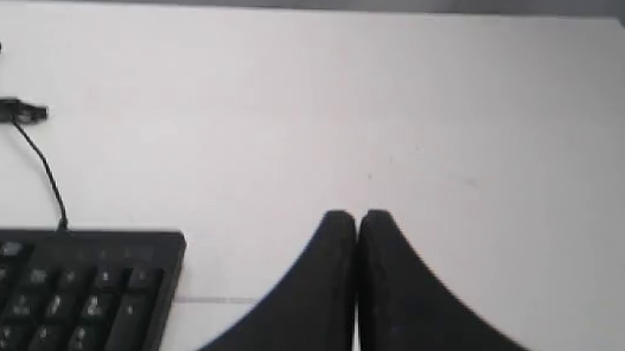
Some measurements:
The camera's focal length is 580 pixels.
quick check: the keyboard seen at (70, 306) left or right of the tool tip
Left
Relative to the claw's center line in the wrist camera, how far up or down is the keyboard seen at (70, 306)? I need it in centimetres.
13 cm down
